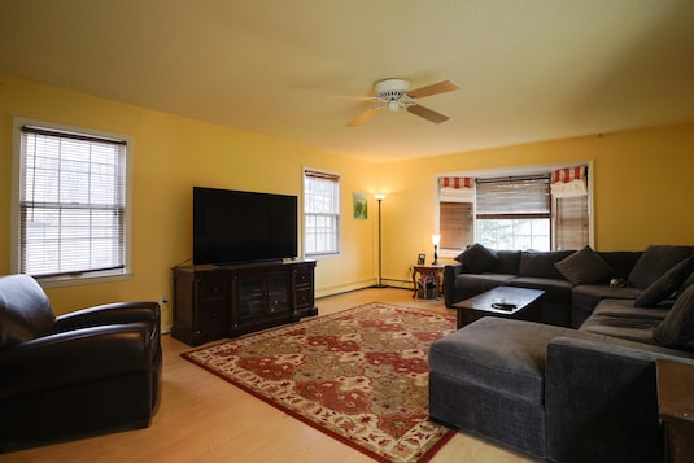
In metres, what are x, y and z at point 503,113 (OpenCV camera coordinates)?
(1.72, -1.30, 4.05)

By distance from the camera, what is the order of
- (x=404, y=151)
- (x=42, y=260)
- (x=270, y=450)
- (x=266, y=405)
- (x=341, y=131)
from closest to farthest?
1. (x=270, y=450)
2. (x=266, y=405)
3. (x=42, y=260)
4. (x=341, y=131)
5. (x=404, y=151)

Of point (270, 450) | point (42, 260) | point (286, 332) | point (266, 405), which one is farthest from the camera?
point (286, 332)

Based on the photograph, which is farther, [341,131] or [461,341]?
[341,131]

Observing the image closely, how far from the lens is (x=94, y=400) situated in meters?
2.00

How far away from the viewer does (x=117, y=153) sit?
360cm

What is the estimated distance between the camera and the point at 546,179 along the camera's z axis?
5.67 m

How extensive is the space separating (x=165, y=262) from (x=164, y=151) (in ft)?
4.04

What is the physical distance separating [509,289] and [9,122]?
509cm

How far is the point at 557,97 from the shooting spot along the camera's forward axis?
359 cm

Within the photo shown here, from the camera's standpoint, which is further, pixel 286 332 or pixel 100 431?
pixel 286 332

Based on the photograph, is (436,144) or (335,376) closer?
(335,376)

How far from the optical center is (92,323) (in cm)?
251

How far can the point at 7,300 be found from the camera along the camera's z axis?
2000 millimetres

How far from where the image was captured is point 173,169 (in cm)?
399

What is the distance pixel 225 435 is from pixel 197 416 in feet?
1.00

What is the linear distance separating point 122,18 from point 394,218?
17.7ft

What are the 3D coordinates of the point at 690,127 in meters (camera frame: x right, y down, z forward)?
(4.17, -1.26, 4.55)

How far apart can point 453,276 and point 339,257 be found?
196 cm

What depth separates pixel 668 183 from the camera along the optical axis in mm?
4677

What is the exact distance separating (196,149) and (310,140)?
5.30 ft

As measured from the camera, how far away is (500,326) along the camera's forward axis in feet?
8.09

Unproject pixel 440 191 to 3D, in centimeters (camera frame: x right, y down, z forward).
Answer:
(164, -71, 643)
